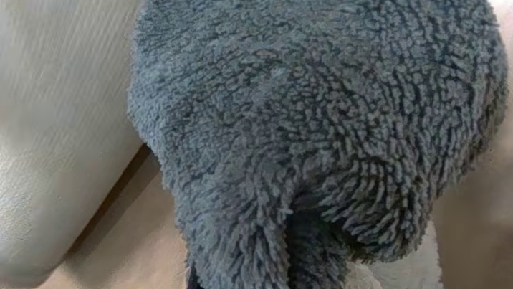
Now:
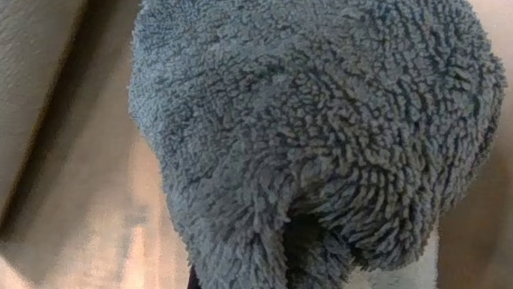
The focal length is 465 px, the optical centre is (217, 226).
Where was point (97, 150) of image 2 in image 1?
[164, 210]
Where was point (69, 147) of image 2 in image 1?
[144, 206]
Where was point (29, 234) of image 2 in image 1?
[104, 266]
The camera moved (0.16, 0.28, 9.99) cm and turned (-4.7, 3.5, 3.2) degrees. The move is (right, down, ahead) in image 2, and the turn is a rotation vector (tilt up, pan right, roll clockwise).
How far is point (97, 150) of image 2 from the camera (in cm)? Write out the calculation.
In image 1: (164, 210)
Lens distortion: small
With the camera's turn undone = (164, 210) rotated by (4.7, -3.5, -3.2) degrees = (133, 175)
Shift in x = 133 - 97 = 36 px
Pixels from centre = 133 - 217 = -84 px
Depth = (focal length * move right - pixels from centre * move ahead) / shift = (465 * 0.16 - (-84) * 9.99) / 36 = (74.4 - (-839.16)) / 36 = 913.56 / 36 = 25.4 cm
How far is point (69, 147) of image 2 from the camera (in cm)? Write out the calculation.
In image 1: (144, 206)
Lens distortion: small
With the camera's turn undone = (144, 206) rotated by (4.7, -3.5, -3.2) degrees = (112, 172)
Shift in x = 112 - 69 = 43 px
Pixels from centre = 112 - 217 = -105 px
Depth = (focal length * move right - pixels from centre * move ahead) / shift = (465 * 0.16 - (-105) * 9.99) / 43 = (74.4 - (-1048.95)) / 43 = 1123.35 / 43 = 26.1 cm
